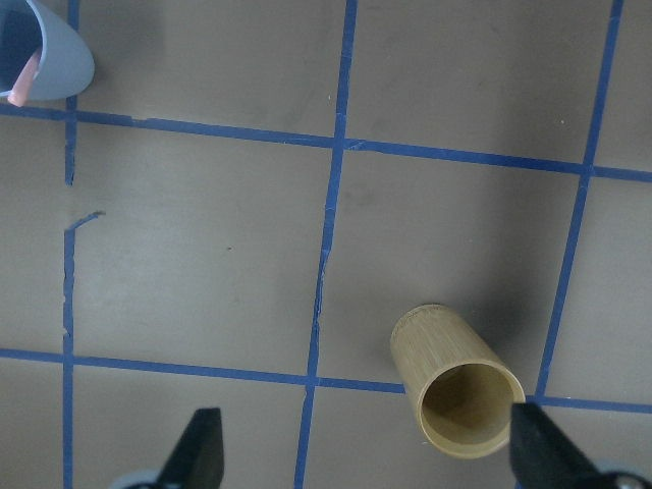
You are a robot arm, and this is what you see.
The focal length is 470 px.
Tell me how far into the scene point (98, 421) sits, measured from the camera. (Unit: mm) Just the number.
488
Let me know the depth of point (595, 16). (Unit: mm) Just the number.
424
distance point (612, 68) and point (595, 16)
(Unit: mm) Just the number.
49
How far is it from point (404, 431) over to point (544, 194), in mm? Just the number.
278
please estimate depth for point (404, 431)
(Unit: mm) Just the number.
497
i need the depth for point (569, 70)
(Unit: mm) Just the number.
432
